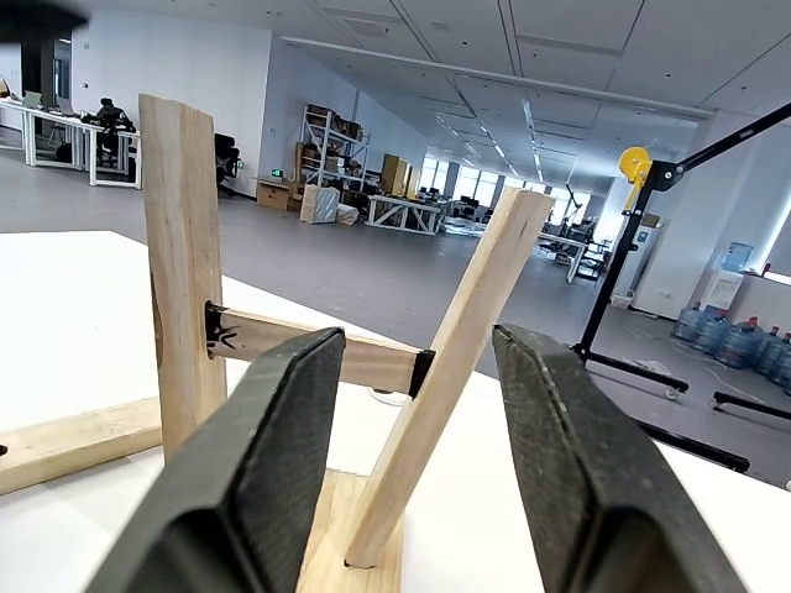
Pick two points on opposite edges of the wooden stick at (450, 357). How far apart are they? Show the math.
Actual size ≈ 21.0 cm
Edges: (351, 565), (531, 192)
Size in the image = √((531 - 351)² + (565 - 192)²) = 414 px
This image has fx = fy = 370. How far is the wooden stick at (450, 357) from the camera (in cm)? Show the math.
Distance from the camera = focal length · actual size / size in the image = 370 · 21.0 / 414 = 18.8 cm
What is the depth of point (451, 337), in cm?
18.2
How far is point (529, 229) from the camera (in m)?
0.174
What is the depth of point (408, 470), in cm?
19.3
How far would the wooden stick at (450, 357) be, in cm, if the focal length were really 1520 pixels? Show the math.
Distance from the camera = focal length · actual size / size in the image = 1520 · 21.0 / 414 = 77.1 cm
